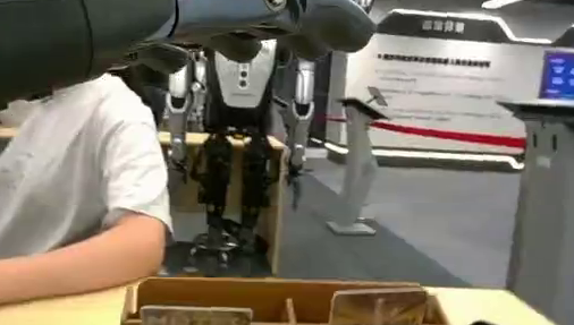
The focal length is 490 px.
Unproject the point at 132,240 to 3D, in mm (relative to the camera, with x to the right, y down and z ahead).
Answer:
(-202, 102, 615)

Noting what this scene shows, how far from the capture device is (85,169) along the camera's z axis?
0.736 meters

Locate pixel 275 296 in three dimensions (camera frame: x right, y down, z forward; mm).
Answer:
(-8, 84, 304)

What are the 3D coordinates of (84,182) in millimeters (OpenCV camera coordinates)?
(-316, 32, 734)

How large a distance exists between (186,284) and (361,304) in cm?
10.6

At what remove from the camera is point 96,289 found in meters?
0.574

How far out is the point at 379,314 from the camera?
0.882 ft

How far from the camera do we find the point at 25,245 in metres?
0.740

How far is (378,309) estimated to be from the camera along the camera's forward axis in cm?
26.8

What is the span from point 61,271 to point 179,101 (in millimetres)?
1484

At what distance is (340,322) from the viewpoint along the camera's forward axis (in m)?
0.266

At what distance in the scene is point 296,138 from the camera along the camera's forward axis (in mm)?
2136

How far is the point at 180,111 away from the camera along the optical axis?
1.978 m

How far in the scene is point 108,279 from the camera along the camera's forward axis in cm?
57.8
